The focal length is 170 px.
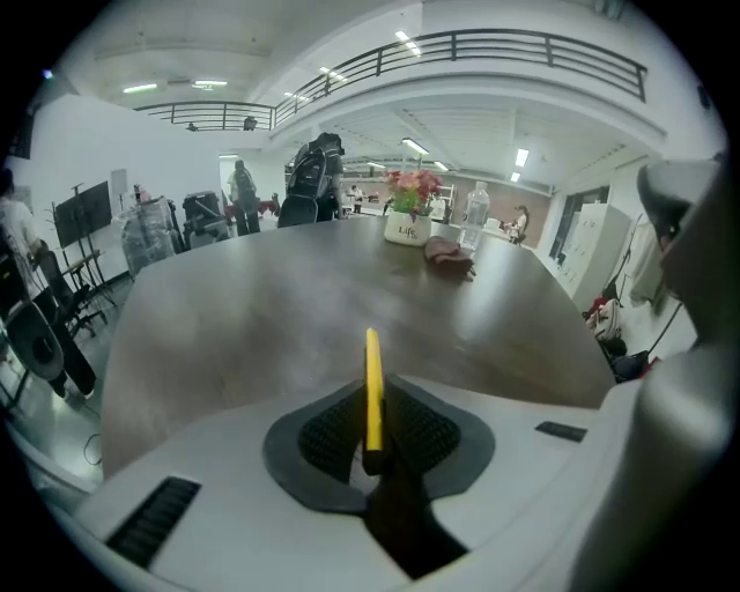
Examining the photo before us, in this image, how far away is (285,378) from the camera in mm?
115

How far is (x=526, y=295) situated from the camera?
262mm

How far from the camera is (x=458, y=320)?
19.0 cm

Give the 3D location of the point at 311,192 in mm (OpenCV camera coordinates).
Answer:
(-484, -799, 1234)

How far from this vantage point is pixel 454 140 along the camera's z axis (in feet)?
10.003

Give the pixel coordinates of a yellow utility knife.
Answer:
(372, 389)

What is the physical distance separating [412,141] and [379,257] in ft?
14.364

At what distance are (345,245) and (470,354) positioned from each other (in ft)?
1.087

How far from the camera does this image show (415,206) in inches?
13.99

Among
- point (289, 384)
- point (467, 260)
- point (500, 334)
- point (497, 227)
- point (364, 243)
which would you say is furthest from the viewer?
point (497, 227)

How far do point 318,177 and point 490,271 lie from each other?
1.397 metres

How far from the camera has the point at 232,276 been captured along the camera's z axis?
0.231 meters

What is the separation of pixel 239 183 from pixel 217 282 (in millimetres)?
3286

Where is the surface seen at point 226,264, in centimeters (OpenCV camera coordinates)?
(-27.4, -5.4, 26.8)

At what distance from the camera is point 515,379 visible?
12.2 cm

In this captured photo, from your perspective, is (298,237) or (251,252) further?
(298,237)

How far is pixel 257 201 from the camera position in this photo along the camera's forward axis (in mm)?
2551

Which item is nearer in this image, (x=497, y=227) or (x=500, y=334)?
(x=500, y=334)
